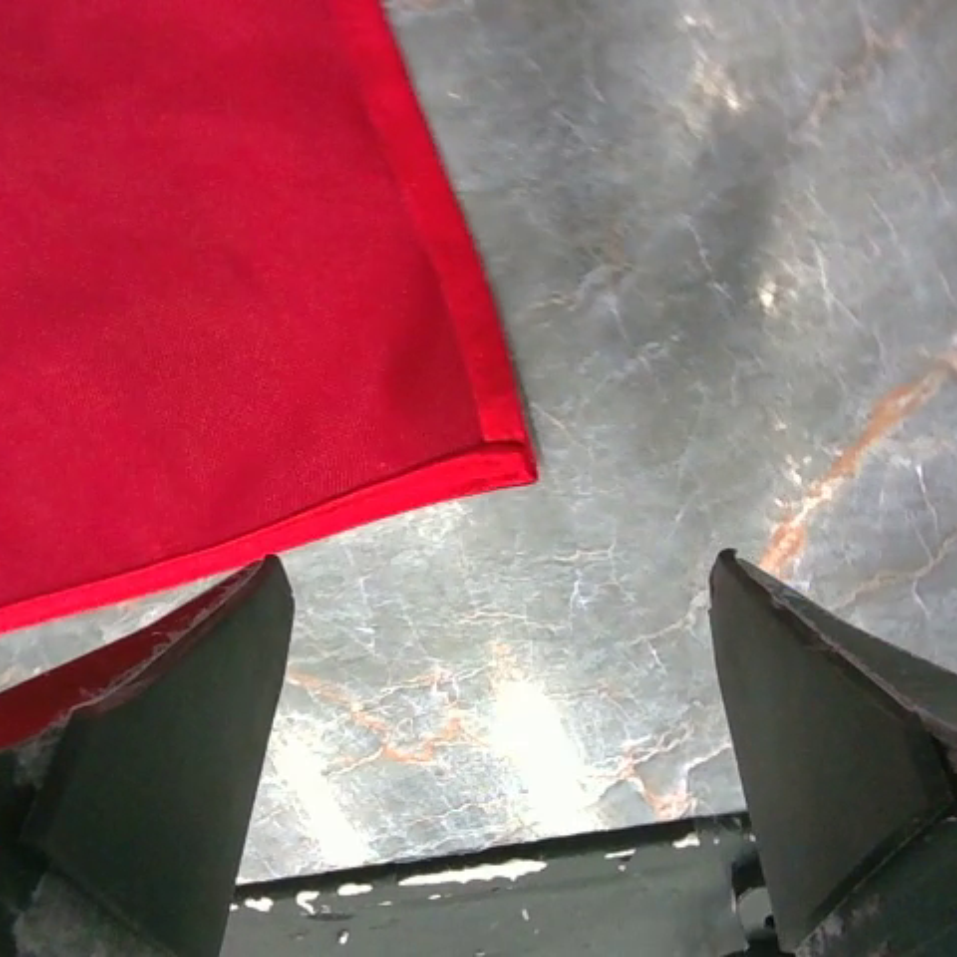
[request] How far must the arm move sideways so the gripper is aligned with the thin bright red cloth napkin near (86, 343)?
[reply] The left/right displacement of the thin bright red cloth napkin near (86, 343) relative to the tool tip is 0.091 metres left.
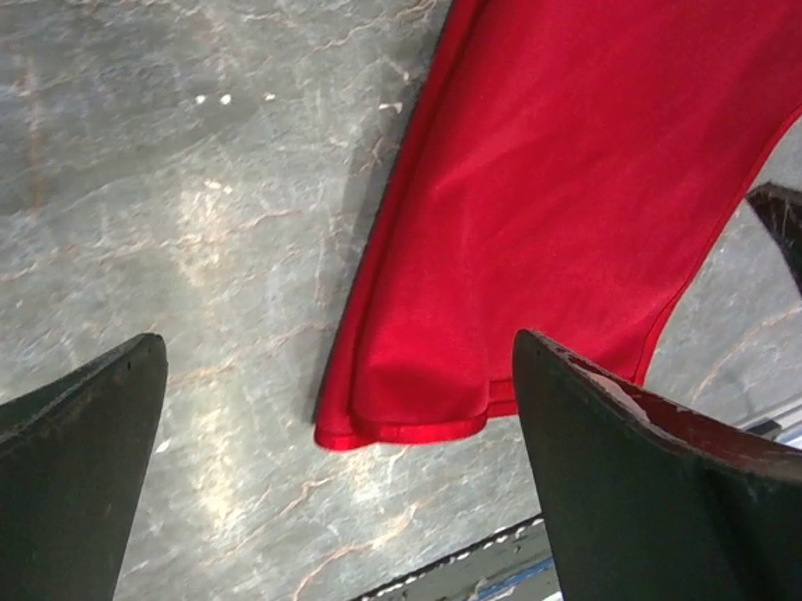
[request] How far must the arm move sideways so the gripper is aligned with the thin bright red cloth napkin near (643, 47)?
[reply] The left/right displacement of the thin bright red cloth napkin near (643, 47) relative to the tool tip is 0.126 metres right.
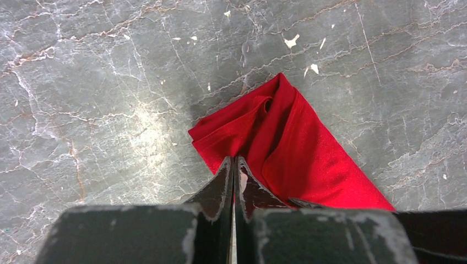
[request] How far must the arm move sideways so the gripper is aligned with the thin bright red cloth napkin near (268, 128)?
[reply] The left/right displacement of the thin bright red cloth napkin near (268, 128) relative to the tool tip is 0.023 metres right.
